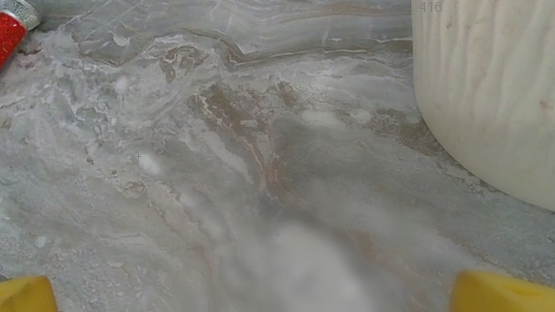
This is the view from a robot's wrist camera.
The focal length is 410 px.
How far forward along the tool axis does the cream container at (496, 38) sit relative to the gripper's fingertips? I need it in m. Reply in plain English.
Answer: 0.103m or so.
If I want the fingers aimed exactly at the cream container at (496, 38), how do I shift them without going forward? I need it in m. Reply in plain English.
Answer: Needs 0.104m right and 0.039m up to point at the cream container at (496, 38).
